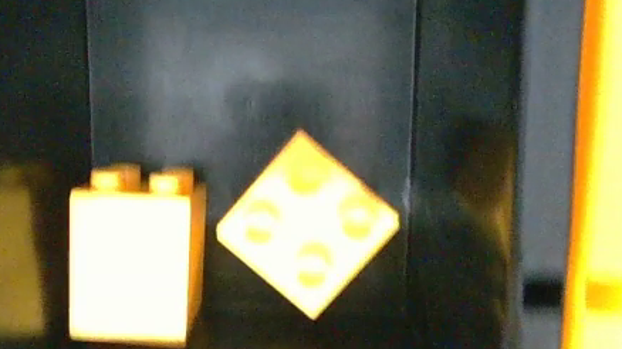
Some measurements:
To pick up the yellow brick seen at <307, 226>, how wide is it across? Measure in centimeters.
3.3 cm

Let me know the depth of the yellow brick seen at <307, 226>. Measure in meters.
0.133 m

